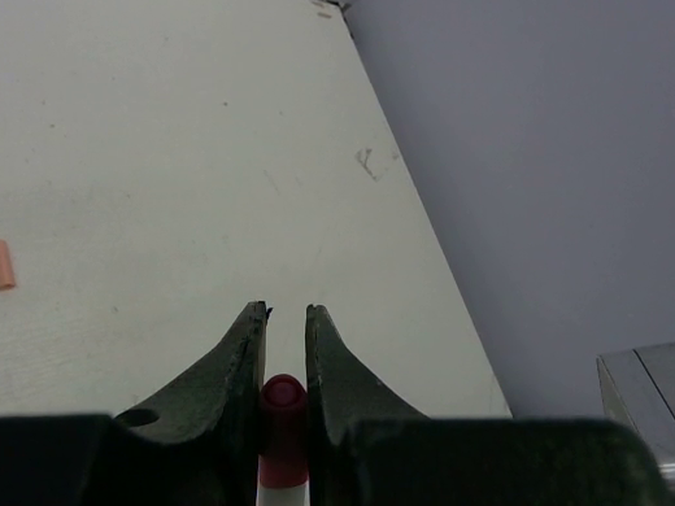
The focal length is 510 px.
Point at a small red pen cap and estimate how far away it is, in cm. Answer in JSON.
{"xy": [282, 402], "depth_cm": 11.5}
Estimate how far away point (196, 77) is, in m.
0.502
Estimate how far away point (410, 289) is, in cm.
60.8
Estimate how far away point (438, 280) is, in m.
0.656
